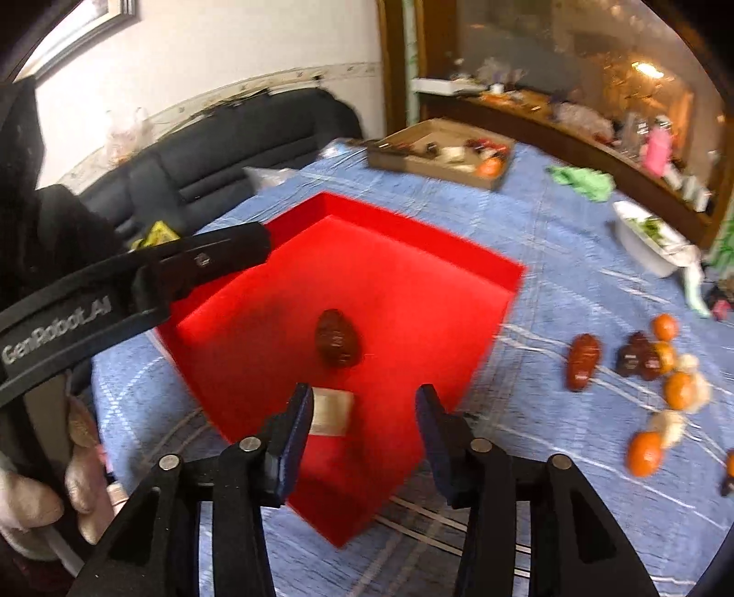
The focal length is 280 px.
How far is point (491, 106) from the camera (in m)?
0.67
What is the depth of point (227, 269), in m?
0.10
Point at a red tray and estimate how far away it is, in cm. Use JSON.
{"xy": [413, 257], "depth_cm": 25.9}
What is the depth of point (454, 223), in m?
0.30
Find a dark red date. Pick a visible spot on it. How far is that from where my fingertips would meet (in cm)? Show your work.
Where the fingertips would meet: pixel (365, 394), depth ≈ 12.9 cm
Dark red date: pixel (337, 338), depth ≈ 17.7 cm
Ahead = object depth − fingertip depth = 17.7 − 12.9 = 4.8 cm
Right of the fingertips ≈ -1.7 cm
Down from the fingertips ≈ -2.3 cm
Total distance = √(ahead² + right² + down²) = √(4.8² + (-1.7)² + (-2.3)²) = 5.6 cm
